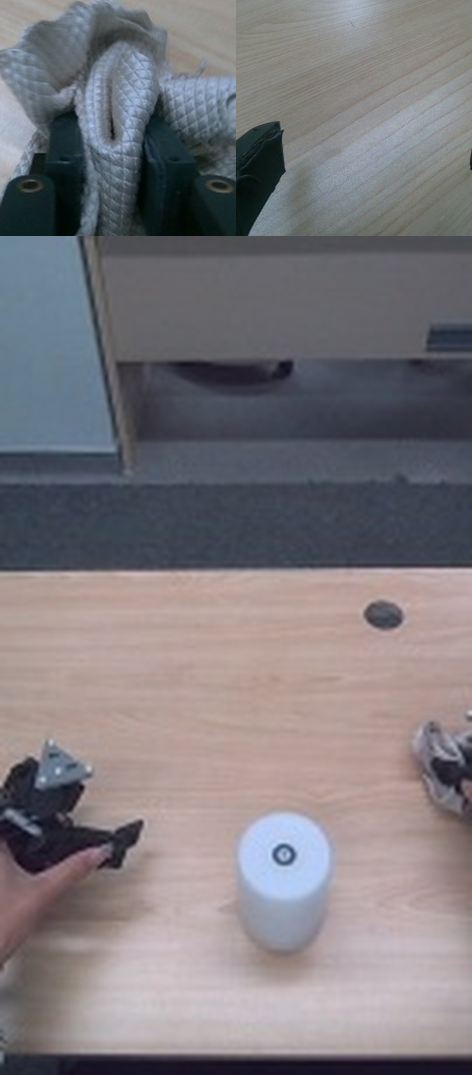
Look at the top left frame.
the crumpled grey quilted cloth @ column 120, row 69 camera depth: 9.5 cm
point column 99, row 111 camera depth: 9.0 cm
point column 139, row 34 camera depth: 10.0 cm
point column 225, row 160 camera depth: 9.5 cm
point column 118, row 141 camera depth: 8.4 cm
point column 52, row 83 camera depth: 9.0 cm
